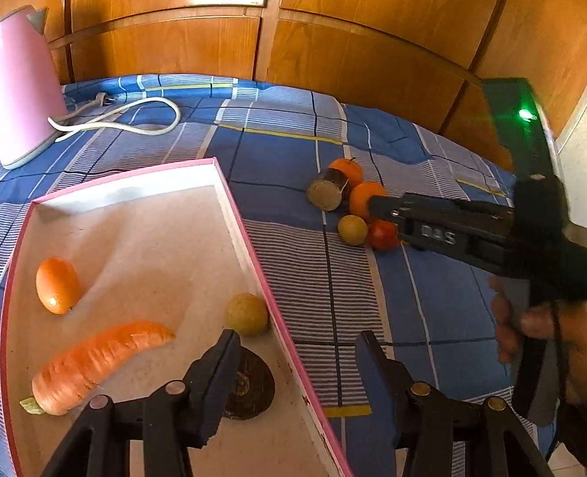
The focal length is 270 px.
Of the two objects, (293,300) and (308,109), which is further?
(308,109)

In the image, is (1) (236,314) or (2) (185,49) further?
(2) (185,49)

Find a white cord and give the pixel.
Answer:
[132,129]

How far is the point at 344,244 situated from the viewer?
0.238 m

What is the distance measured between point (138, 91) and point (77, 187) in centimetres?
31.1

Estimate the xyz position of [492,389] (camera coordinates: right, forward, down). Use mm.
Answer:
(174, 159, 126)

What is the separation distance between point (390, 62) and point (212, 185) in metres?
0.393

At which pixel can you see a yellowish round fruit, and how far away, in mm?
(247, 314), 149 mm

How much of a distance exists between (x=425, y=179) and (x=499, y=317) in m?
0.260

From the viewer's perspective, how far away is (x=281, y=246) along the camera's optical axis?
219 millimetres

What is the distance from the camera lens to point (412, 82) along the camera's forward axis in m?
0.413

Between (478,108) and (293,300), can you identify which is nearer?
(293,300)

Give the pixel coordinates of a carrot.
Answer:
(95,365)

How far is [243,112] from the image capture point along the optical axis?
1.131 feet

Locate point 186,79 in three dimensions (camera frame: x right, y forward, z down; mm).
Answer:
(-184, 383, -280)

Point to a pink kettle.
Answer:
(14, 86)

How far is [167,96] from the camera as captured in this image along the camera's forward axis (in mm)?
387

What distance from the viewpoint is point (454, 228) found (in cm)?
11.5

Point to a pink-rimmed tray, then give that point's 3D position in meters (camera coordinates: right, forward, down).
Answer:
[189,251], at (-0.079, 0.194, 0.009)

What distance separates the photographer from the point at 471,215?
0.120 metres

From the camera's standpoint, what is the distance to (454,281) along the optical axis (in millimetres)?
234

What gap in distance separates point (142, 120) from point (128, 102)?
0.122 metres
